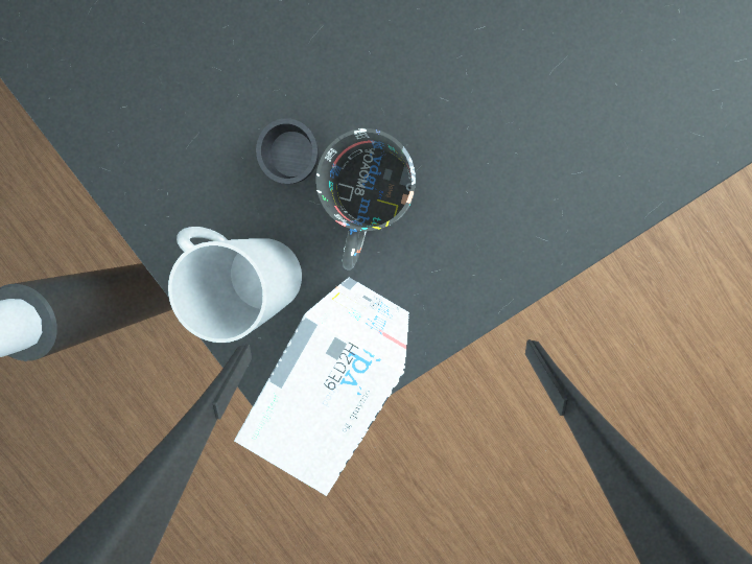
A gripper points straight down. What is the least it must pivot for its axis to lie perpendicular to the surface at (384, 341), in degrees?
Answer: 90
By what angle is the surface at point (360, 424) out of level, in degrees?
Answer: 0
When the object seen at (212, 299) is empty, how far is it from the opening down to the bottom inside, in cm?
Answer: 10.3
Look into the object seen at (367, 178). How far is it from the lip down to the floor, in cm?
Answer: 7.5
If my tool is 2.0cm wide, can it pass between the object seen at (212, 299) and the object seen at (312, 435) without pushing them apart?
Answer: Yes
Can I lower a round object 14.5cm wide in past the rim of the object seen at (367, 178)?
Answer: No
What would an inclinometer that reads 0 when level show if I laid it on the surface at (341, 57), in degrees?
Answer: 0
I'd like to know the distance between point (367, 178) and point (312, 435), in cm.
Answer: 24.9
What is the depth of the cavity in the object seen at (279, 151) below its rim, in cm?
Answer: 1.7
